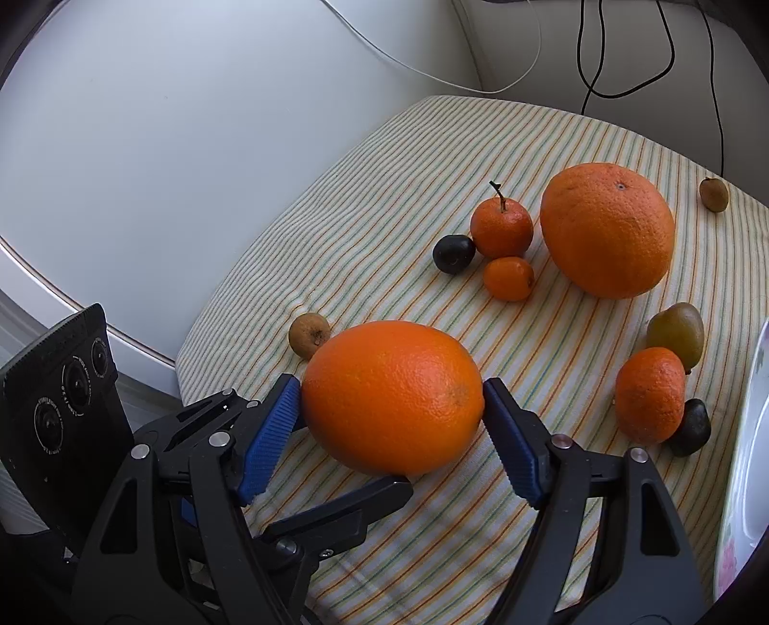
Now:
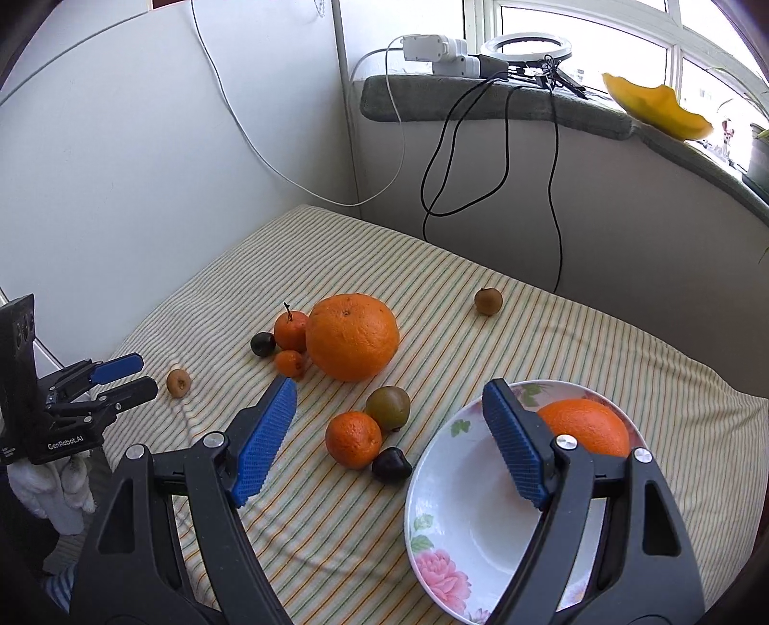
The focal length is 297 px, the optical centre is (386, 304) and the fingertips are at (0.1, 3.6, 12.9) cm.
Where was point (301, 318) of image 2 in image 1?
[515, 207]
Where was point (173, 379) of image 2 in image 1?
[301, 330]
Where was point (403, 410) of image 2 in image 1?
[700, 340]
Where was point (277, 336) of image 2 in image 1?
[480, 238]
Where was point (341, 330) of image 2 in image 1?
[628, 210]
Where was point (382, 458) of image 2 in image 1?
[688, 418]
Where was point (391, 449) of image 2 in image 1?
[694, 402]
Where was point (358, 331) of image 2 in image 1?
[652, 213]
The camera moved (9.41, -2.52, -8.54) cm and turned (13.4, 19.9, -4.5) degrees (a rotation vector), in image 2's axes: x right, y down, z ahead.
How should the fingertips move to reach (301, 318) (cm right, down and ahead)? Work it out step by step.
Same point in image 1: (515, 207)
Lens distortion: too large to triangulate
Depth by eye ≈ 25.6 cm
Right of the camera ≈ -7.5 cm
Down from the camera ≈ 1.2 cm
Offset = (right, down, depth) − fingertips = (-7.5, 1.2, 25.6) − (0.1, 3.6, 12.9) = (-7.6, -2.4, 12.7) cm
Between the fingers? no
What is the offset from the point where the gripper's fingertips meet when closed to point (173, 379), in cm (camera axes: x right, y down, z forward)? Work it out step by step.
Same point in image 1: (301, 330)
Lens distortion: too large to triangulate
Depth by eye ≈ 21.7 cm
Right of the camera ≈ -19.7 cm
Down from the camera ≈ 6.9 cm
Offset = (right, down, depth) − fingertips = (-19.7, 6.9, 21.7) − (0.1, 3.6, 12.9) = (-19.8, 3.3, 8.8) cm
Between the fingers? no
